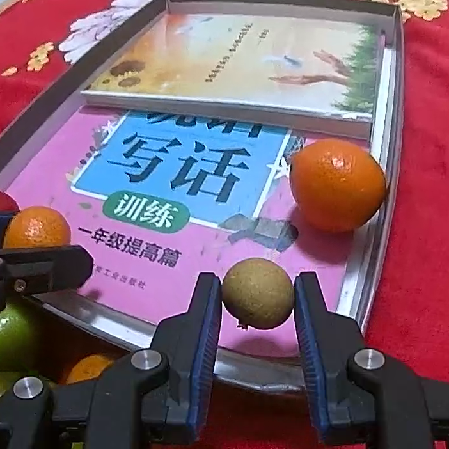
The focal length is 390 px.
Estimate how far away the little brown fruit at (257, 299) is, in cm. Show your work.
Physical size ≈ 2.3 cm
Endpoints: (257, 258), (257, 329)
Size in the image = 329 - 258 = 71 px
Distance = focal length · physical size / size in the image = 390 · 2.3 / 71 = 12.6 cm
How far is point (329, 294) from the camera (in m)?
0.160
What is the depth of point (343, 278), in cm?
16.5
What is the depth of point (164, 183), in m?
0.211
